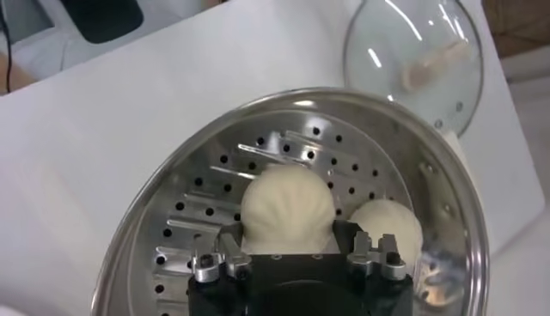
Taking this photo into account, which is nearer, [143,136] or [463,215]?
[463,215]

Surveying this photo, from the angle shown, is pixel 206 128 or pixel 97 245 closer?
pixel 206 128

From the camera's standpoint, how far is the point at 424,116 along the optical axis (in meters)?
0.48

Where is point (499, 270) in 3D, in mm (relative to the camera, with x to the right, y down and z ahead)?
(408, 197, 514)

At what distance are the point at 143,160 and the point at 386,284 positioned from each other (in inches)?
12.41

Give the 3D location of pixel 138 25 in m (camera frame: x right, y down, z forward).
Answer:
(-0.389, -0.387, 0.788)

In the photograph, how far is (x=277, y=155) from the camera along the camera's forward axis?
253mm

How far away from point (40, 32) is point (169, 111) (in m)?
0.69

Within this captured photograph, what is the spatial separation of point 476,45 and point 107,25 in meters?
0.88

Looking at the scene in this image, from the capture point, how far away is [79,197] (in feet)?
1.10

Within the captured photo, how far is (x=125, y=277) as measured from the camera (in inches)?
8.32

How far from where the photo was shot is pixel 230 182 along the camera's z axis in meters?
0.24

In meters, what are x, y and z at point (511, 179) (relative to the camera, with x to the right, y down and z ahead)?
(0.462, 0.033, 0.552)

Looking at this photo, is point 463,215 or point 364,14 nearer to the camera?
point 463,215

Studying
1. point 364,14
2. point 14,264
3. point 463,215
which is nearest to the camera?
point 463,215

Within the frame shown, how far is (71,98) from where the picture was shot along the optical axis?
32.9 centimetres

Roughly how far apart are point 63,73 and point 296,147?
0.29m

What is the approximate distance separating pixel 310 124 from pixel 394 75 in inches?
10.97

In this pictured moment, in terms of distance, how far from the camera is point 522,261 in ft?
1.67

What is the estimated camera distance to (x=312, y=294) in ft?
0.42

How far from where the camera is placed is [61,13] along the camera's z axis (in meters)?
0.76

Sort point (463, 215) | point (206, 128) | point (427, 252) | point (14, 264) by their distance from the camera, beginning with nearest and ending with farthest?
point (206, 128)
point (463, 215)
point (427, 252)
point (14, 264)

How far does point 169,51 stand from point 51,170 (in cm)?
20.0
